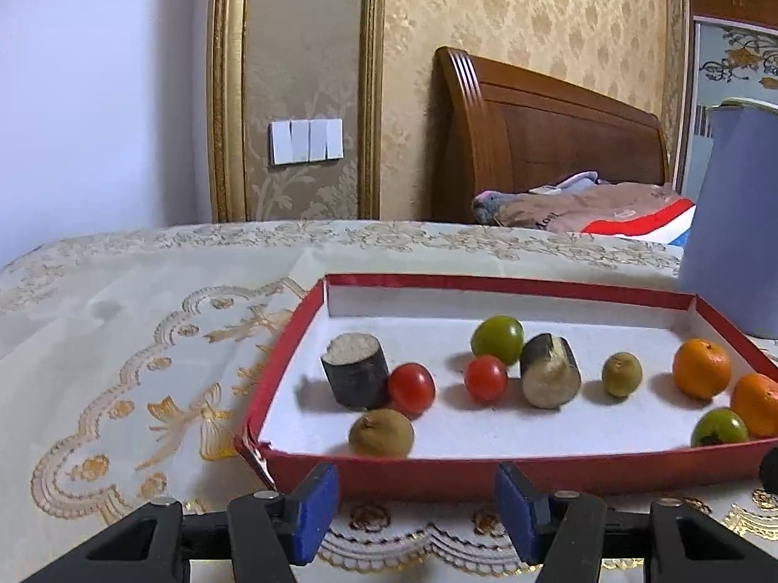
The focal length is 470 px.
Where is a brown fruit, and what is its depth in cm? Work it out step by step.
Position in the image: (381, 433)
Opposite edges: (349, 431), (413, 434)
Apparent size = √((413 − 349)² + (434 − 431)²) = 64 px
Real size ≈ 2.9 cm
Depth = focal length × real size / apparent size = 470 × 2.9 / 64 = 21.3 cm
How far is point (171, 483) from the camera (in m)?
0.199
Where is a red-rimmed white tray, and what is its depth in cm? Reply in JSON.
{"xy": [433, 313], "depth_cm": 35.9}
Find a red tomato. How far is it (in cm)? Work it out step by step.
Position in the image: (409, 384)
Opposite edges: (400, 365), (423, 411)
Apparent size = √((423 − 400)² + (411 − 365)²) = 51 px
Real size ≈ 2.8 cm
Depth = focal length × real size / apparent size = 470 × 2.8 / 51 = 25.8 cm
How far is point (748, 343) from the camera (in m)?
0.290
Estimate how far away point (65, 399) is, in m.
0.248
